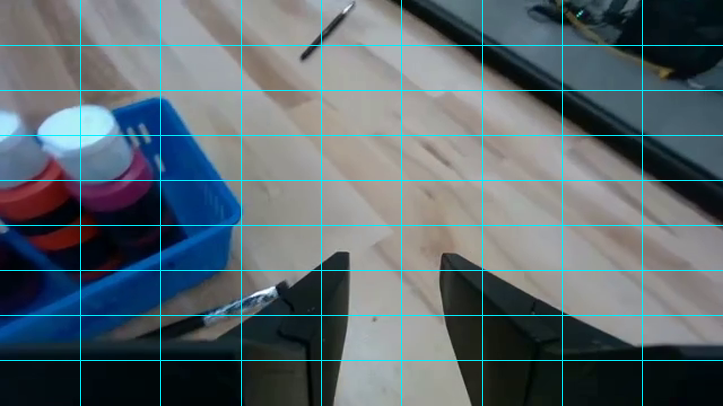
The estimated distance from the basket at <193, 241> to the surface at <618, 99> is 234.2 cm.
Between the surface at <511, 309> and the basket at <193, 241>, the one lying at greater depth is the basket at <193, 241>.
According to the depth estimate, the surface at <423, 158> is 30.4 cm from the camera.
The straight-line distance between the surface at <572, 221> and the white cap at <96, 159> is 30.1 cm.
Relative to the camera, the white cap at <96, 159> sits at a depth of 15.1 cm.
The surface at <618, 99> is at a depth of 192.9 cm.
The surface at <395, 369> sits 20.2 cm from the camera.
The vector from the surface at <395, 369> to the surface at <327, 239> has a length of 9.2 cm.
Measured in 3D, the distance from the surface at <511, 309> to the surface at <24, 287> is 24.1 cm.
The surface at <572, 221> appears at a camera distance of 27.9 cm.
